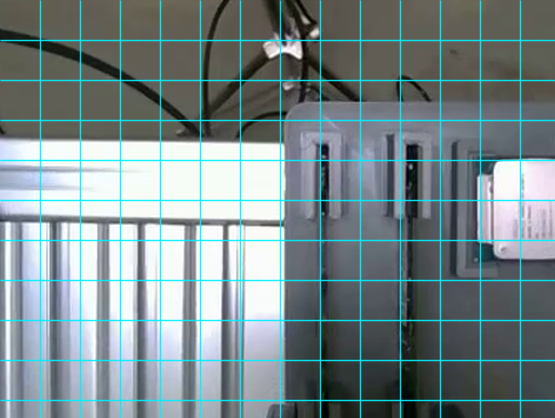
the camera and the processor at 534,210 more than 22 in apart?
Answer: No.
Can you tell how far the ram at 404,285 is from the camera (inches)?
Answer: That's 9.7 in.
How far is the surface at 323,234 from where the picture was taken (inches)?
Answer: I'd estimate 10.1 in.
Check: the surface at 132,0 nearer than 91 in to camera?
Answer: Yes.
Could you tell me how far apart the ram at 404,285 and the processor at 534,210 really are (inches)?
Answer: Best guess: 2.5 in.
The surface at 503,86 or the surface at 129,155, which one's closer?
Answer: The closer one is the surface at 129,155.
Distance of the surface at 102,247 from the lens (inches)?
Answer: Depth: 10.8 in.
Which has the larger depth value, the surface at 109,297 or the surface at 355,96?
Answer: The surface at 355,96 is further.
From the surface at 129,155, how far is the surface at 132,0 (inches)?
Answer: I get 37.8 in.
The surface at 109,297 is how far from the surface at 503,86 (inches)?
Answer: Around 39.2 in.
